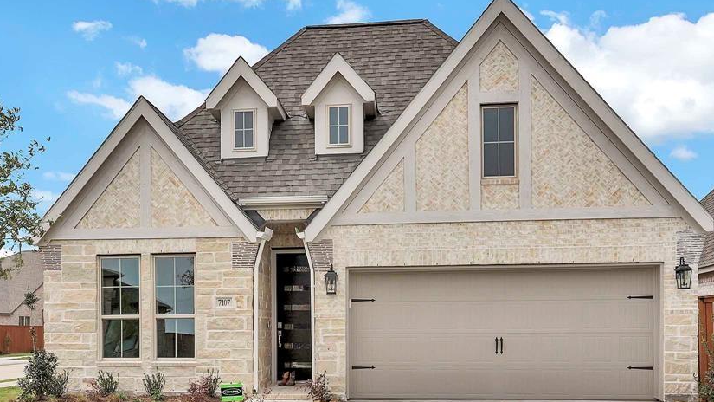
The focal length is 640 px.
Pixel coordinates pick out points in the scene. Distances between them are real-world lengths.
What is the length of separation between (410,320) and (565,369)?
290 centimetres

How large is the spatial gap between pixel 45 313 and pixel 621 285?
1059 centimetres

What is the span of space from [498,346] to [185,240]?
19.9 ft

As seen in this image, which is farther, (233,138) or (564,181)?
(233,138)

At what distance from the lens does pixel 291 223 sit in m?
12.9

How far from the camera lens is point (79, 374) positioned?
466 inches

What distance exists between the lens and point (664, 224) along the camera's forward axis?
36.9ft

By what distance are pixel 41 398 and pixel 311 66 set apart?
910 cm

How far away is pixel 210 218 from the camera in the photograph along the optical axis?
11.8 meters

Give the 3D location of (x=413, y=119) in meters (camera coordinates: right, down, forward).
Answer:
(0.99, -1.44, 11.42)

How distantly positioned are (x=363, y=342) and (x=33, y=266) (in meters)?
44.9

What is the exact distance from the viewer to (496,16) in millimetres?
11556

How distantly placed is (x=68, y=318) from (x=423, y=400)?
679 cm

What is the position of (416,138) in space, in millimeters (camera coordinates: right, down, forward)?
(1067, -1122, 11573)

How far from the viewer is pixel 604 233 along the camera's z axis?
37.2 feet

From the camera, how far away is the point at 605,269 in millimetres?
11641

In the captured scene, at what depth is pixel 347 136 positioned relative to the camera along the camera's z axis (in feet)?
43.5

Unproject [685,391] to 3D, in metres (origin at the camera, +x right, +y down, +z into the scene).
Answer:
(5.64, 3.26, 11.09)

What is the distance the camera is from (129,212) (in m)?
12.0
